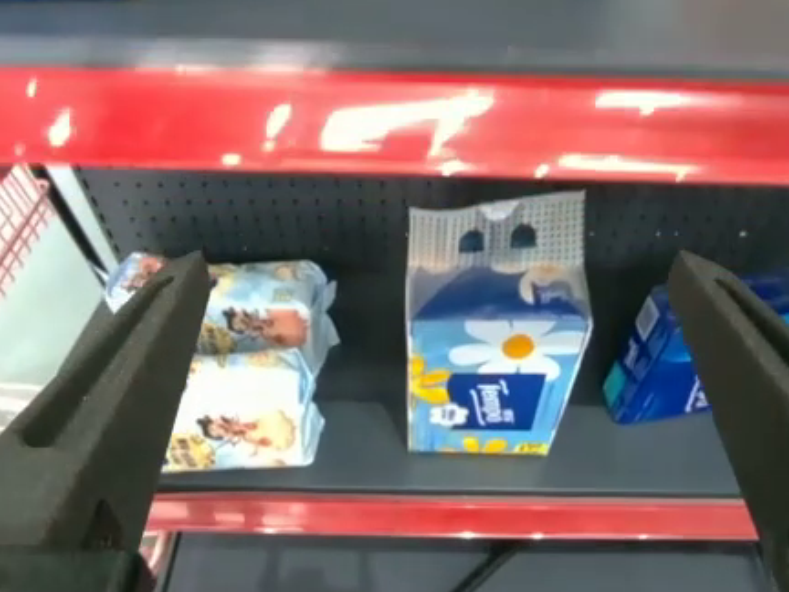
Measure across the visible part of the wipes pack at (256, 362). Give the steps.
True size: about 19.2 cm
Endpoints: (239, 466), (273, 264)
Size in pixels = sqrt((273 - 239)^2 + (466 - 264)^2) = 205 px
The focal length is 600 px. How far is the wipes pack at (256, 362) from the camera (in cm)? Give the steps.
Depth = focal length * true size / size in pixels = 600 * 19.2 / 205 = 56.2 cm
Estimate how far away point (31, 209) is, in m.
0.631
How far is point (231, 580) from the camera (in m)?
0.877
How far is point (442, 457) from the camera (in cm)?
57.9
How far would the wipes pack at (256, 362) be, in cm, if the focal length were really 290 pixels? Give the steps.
Depth = focal length * true size / size in pixels = 290 * 19.2 / 205 = 27.2 cm
